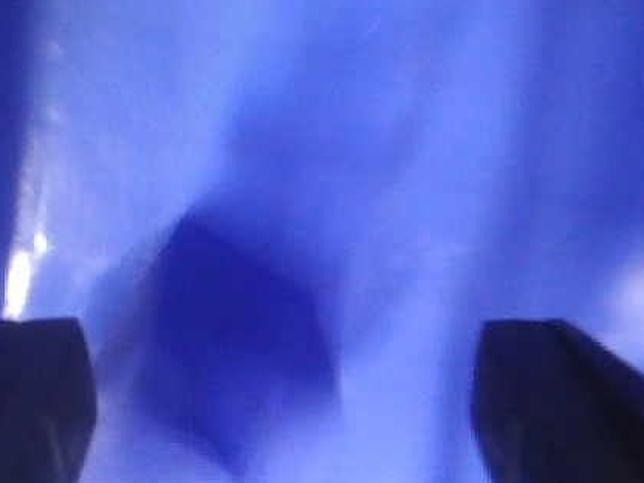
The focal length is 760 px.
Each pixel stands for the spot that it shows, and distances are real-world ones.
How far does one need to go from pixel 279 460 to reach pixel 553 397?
92mm

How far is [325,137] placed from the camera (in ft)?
0.68

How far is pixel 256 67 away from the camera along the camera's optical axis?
0.658 ft

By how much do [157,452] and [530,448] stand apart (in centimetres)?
7.9

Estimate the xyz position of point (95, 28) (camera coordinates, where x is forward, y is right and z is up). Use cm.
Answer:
(19.2, -5.9, 5.5)

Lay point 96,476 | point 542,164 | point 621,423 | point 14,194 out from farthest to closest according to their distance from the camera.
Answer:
point 542,164 → point 14,194 → point 96,476 → point 621,423

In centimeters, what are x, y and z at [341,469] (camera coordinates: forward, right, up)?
(23.5, 0.5, -6.7)

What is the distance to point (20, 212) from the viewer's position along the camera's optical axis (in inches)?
7.89

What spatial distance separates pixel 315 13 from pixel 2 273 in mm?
109

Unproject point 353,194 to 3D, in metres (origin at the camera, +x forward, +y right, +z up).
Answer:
(0.214, 0.009, 0.013)

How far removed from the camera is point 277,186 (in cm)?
21.0

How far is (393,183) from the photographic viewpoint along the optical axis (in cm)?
21.5

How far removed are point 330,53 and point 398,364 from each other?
0.09 metres

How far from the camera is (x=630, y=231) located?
0.746ft

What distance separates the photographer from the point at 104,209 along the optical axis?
0.669ft

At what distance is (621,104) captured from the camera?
0.714ft

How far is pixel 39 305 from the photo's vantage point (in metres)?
0.20

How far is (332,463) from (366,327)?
42 mm

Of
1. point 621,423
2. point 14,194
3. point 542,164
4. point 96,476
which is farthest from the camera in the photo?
point 542,164

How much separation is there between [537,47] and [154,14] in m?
0.10

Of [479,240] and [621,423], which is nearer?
[621,423]

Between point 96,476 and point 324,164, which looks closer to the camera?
point 96,476

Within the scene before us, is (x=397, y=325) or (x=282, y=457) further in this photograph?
(x=397, y=325)
